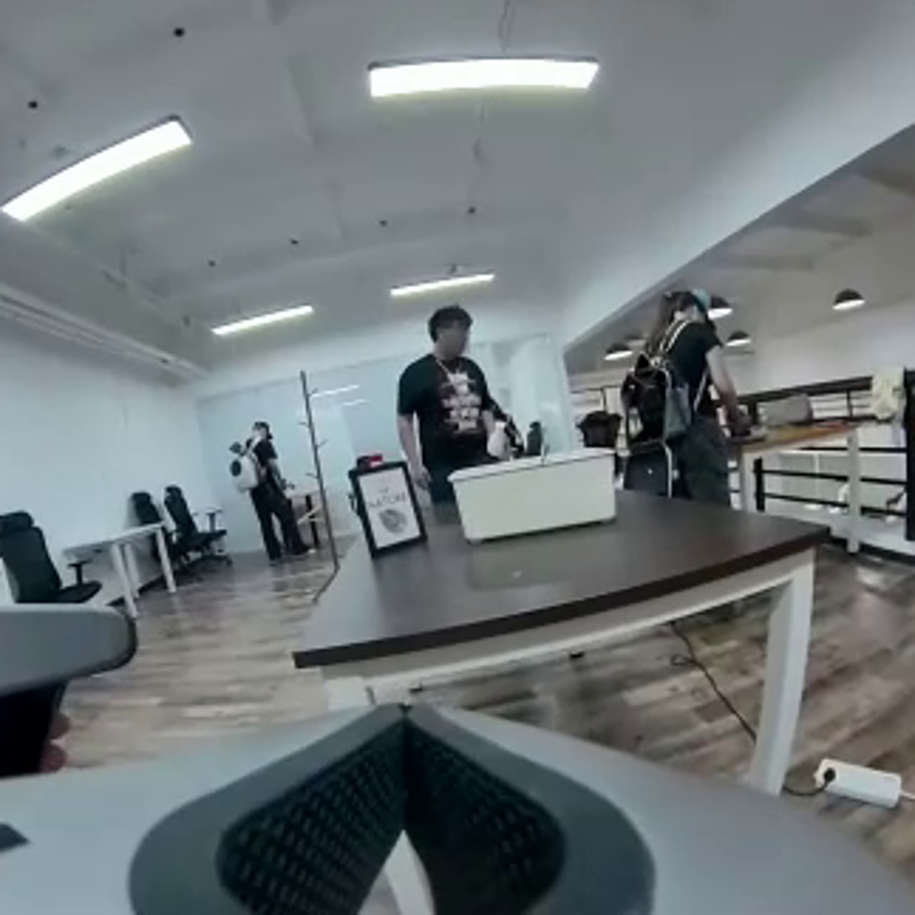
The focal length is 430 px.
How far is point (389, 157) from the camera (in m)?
3.292
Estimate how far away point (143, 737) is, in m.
1.580
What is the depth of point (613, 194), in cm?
340.3
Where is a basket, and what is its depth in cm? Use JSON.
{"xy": [531, 491], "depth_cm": 87.4}
